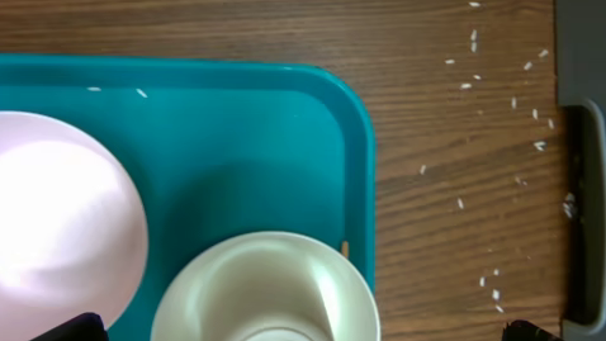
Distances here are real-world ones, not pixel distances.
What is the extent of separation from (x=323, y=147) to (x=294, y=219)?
0.161 feet

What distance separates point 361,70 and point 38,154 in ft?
0.636

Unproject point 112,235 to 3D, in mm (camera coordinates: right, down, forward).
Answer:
(-110, 37, 237)

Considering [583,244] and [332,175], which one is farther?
[583,244]

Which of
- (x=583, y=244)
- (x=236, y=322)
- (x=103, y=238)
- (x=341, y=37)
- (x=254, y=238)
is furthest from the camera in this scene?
(x=583, y=244)

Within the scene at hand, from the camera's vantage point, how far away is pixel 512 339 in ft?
0.292

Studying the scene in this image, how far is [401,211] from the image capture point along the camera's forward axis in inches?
10.75

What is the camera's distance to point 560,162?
0.944 feet

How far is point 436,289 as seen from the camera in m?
0.278

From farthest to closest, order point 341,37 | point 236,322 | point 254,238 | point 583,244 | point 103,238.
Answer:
1. point 583,244
2. point 341,37
3. point 103,238
4. point 254,238
5. point 236,322

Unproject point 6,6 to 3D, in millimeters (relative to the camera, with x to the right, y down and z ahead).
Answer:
(-168, -93, 237)

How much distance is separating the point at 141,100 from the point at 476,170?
0.220 metres

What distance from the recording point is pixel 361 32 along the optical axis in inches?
10.47

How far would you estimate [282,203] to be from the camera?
259 millimetres

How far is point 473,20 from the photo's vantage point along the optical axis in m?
0.276

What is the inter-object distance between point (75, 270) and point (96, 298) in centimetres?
2.4

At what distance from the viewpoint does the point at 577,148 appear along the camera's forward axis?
11.38 inches

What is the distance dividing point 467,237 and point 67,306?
25.3 cm

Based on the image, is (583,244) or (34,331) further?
(583,244)

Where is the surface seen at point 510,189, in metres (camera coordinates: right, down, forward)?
(0.144, 0.013, 0.283)

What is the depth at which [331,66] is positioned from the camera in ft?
0.866

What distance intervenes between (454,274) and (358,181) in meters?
0.099
